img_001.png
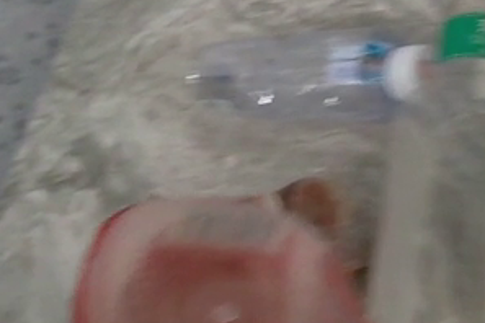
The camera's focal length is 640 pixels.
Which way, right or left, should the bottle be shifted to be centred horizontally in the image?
left
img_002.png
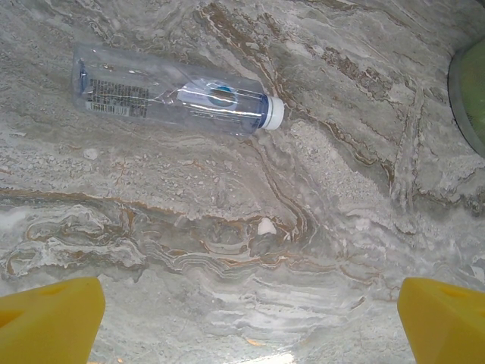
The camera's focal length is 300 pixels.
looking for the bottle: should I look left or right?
left
